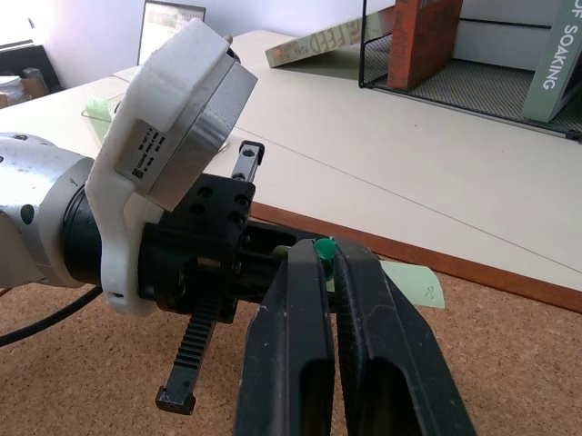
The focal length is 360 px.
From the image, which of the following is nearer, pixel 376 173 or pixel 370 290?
pixel 370 290

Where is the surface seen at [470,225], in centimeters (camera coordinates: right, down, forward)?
(15.4, 0.6, 29.9)

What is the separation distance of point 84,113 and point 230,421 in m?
0.424

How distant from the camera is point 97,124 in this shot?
43.5cm

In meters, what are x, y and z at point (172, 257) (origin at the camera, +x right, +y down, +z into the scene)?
(-0.042, 0.014, 0.130)

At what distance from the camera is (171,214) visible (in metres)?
0.134

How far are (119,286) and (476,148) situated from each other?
400mm

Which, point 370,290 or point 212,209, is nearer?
point 370,290

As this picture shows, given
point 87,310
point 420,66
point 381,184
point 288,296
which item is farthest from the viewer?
point 420,66

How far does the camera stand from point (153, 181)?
105 millimetres

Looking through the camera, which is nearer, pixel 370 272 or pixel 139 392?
pixel 370 272

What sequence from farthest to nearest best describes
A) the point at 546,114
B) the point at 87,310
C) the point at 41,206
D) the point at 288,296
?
the point at 546,114 → the point at 87,310 → the point at 41,206 → the point at 288,296

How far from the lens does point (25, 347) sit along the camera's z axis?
8.68 inches

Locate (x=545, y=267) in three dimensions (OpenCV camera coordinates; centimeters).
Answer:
(18.8, 3.5, 25.8)

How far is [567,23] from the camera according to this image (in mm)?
379

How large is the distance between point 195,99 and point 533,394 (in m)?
0.209

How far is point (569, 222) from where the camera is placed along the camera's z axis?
0.294 metres

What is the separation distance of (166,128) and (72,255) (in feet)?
0.263

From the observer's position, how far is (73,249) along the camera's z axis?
0.449ft

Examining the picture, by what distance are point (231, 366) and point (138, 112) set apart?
157 millimetres

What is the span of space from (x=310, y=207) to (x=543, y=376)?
21.0 centimetres

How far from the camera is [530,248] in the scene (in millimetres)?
274

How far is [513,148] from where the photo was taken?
394 millimetres
